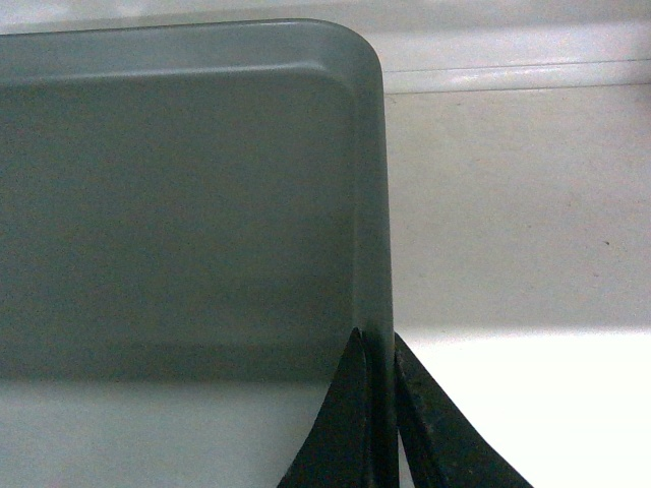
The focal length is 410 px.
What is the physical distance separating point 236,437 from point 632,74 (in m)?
0.391

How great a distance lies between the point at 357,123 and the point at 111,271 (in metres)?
0.096

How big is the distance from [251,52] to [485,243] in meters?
0.169

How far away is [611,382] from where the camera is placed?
0.195 m

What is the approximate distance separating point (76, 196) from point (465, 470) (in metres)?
0.145

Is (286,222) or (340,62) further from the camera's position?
(340,62)

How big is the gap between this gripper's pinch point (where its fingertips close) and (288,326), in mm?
22

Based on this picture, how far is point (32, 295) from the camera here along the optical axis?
0.120 meters

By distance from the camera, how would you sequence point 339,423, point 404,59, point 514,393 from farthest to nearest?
point 404,59, point 514,393, point 339,423

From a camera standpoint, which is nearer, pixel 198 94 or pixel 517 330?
pixel 198 94

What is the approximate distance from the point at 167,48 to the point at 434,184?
0.600 feet

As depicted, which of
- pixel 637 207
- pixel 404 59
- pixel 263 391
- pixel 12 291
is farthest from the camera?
pixel 404 59

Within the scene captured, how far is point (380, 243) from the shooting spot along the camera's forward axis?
114 millimetres

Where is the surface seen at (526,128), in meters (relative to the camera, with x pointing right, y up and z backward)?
(0.147, 0.095, -0.306)

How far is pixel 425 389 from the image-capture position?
7.8 cm

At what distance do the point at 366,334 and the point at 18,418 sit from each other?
9.0cm

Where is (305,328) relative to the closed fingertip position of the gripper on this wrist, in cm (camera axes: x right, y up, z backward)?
(-1.6, 0.3, -0.6)

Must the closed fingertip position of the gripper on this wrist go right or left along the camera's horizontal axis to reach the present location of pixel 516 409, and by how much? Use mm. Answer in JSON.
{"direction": "right", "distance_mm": 78}

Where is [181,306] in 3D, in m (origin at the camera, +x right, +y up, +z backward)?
(-0.042, -0.015, -0.114)

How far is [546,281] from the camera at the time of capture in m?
0.229

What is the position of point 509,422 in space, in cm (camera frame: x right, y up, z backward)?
(8.2, -7.9, -18.8)

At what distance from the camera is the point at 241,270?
0.390 feet

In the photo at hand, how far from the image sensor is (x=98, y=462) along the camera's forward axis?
0.094 meters

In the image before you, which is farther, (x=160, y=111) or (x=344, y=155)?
(x=160, y=111)

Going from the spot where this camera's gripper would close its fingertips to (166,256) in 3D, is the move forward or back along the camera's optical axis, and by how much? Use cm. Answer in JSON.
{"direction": "forward", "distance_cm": 2.2}

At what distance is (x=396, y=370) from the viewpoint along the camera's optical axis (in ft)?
0.274

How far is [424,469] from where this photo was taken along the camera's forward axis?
6.6cm
